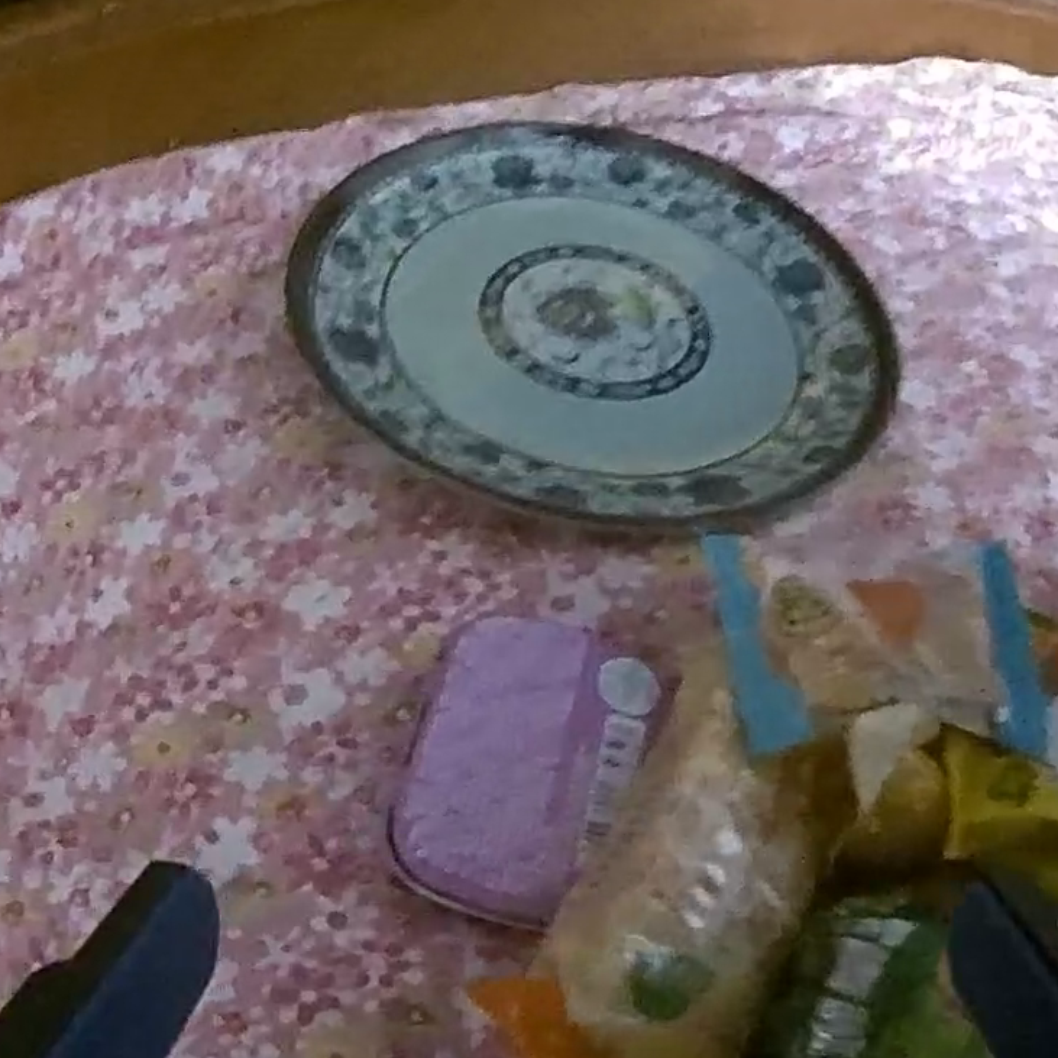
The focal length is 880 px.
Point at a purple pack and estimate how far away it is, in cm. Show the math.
Pixel: (539, 724)
Edges: (471, 914), (572, 624)
Size in the image = √((572 - 471)² + (914 - 624)²) = 307 px
Physical size ≈ 6.0 cm
Distance = focal length × physical size / size in the image = 880 × 6.0 / 307 = 17.2 cm
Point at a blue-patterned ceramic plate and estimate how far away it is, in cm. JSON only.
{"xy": [595, 324], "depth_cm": 24.8}
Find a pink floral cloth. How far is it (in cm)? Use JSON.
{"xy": [7, 579], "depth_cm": 18.1}
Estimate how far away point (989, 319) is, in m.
0.28
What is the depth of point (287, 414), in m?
0.22
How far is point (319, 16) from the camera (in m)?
0.23
